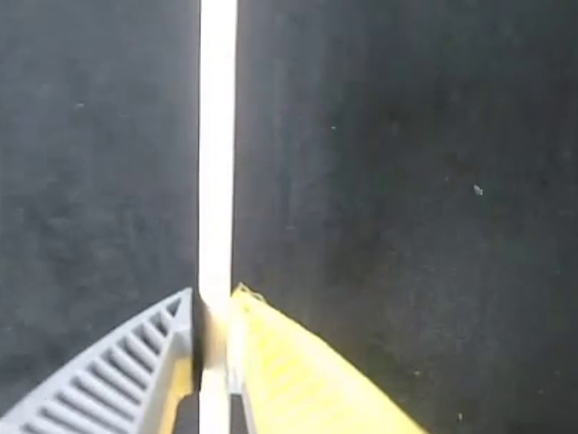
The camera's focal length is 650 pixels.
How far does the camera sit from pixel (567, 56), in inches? roughly 6.9 inches
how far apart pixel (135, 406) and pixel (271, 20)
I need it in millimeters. roughly 114 millimeters
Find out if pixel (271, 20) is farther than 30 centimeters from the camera no
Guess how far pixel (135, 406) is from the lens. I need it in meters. roughly 0.097 meters
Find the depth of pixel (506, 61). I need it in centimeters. roughly 17.6 centimeters
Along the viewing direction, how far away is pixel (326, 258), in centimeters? roughly 18.9 centimeters
